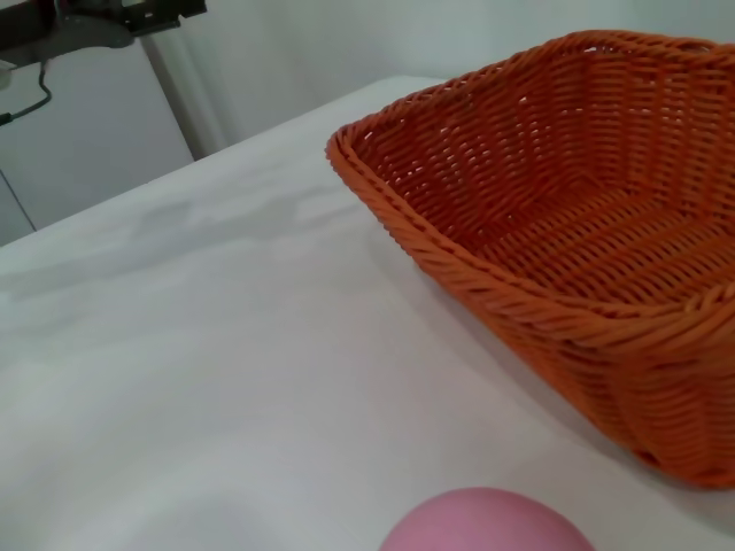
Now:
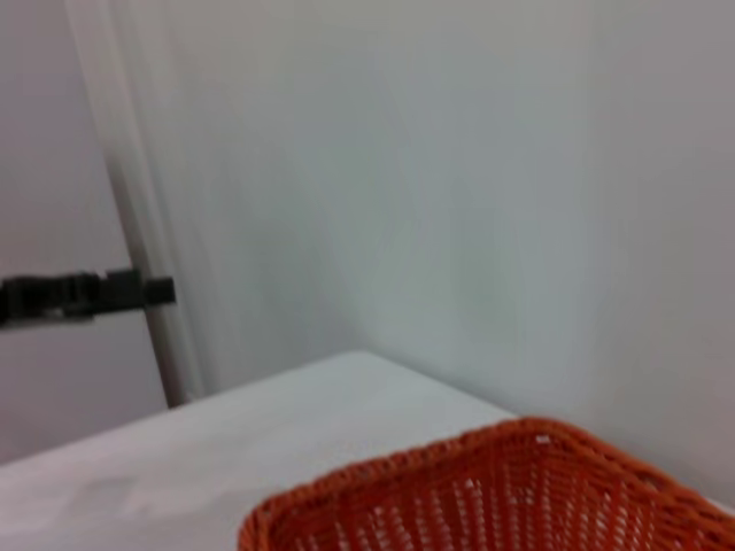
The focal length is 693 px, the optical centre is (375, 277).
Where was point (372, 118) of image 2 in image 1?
out of view
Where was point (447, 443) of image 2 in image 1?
[498, 66]
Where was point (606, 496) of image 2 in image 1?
[651, 81]
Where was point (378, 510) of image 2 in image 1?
[441, 128]
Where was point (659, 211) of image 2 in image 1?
out of view
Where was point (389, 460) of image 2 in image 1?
[446, 87]
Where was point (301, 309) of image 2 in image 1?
[324, 36]
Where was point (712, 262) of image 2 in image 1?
out of view
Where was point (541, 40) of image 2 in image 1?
out of view
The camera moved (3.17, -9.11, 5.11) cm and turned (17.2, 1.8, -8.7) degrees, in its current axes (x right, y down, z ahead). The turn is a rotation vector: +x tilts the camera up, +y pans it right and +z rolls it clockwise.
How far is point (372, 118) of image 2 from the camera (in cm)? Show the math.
Match in image 1: out of view, so can't triangulate
Depth by eye ~ 74.1 cm
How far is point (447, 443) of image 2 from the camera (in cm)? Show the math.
Match in image 1: (498, 66)
Lens distortion: small
Without the rotation = (498, 66) rotated by (-17.2, -1.8, 8.7) degrees = (485, 298)
Parallax in y = 298 - 443 = -145 px
Pixels from centre = 298 - 277 = 21 px
Depth = (focal length * move down - pixels from centre * move ahead) / parallax = (693 * (-9.11) - 21 * 5.11) / (-145) = (-6313.23 - 107.31) / (-145) = -6420.54 / (-145) = 44.3 cm
